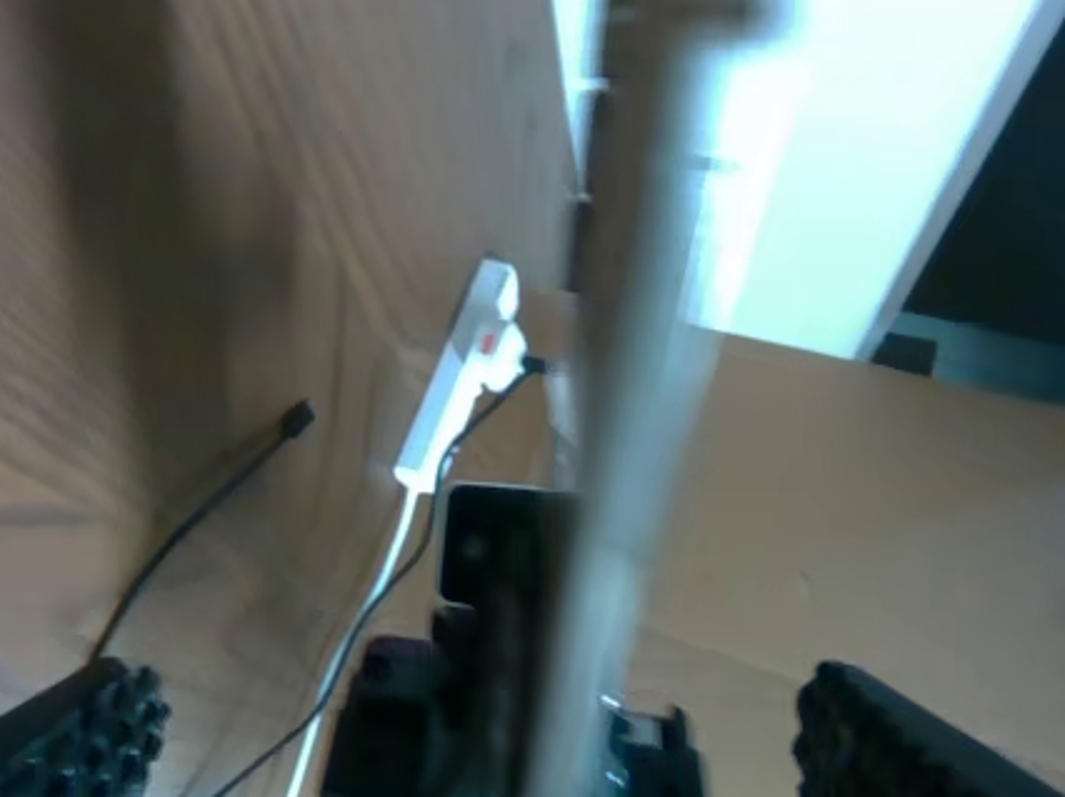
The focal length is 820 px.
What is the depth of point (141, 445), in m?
0.365
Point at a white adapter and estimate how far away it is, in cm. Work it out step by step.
Pixel: (483, 353)
Edges: (427, 492), (516, 275)
Span in the image = √((516 − 427)² + (492 − 275)²) = 235 px
True span ≈ 20.6 cm
Distance = focal length × true span ÷ span in the image = 820 × 20.6 ÷ 235 = 71.9 cm
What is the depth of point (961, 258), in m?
1.121
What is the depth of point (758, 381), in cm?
111.8
